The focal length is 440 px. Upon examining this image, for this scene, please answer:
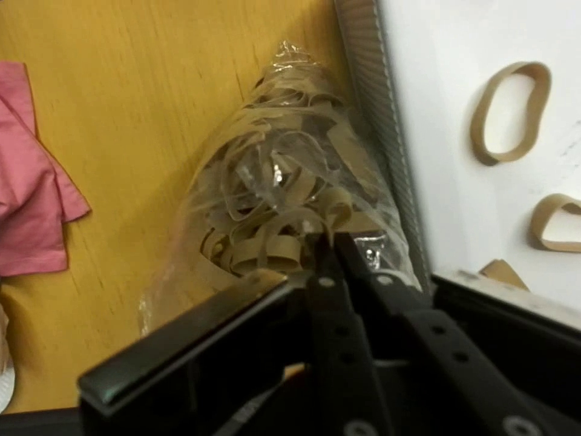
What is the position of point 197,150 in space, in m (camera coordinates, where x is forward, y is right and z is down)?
(0.421, -0.090, -0.065)

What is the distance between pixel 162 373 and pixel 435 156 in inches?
7.92

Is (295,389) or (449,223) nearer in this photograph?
(295,389)

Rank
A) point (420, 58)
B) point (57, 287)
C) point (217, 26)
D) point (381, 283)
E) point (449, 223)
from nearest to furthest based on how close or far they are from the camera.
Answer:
point (381, 283)
point (420, 58)
point (449, 223)
point (217, 26)
point (57, 287)

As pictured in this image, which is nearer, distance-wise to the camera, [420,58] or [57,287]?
[420,58]

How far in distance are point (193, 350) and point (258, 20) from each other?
348mm

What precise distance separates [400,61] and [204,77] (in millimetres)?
221

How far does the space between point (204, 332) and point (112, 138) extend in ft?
1.223

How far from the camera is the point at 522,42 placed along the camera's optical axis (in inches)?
8.96

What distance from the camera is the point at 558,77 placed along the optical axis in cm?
23.3

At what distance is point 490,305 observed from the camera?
11.7 cm

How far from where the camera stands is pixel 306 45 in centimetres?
38.5

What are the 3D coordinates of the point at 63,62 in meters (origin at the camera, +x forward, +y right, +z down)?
(0.400, -0.212, -0.145)

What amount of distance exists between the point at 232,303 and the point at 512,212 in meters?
0.201

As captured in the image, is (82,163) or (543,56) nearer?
(543,56)

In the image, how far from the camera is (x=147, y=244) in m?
0.458

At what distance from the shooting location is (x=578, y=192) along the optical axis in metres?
0.254

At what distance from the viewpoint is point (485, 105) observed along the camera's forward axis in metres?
0.235

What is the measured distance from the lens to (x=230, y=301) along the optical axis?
0.374 feet

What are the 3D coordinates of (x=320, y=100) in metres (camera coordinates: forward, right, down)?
(0.300, 0.020, -0.079)

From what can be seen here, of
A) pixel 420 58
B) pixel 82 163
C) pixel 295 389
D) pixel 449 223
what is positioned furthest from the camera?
pixel 82 163

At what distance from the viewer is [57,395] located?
0.542 metres

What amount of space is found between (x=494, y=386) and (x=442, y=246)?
19.4cm
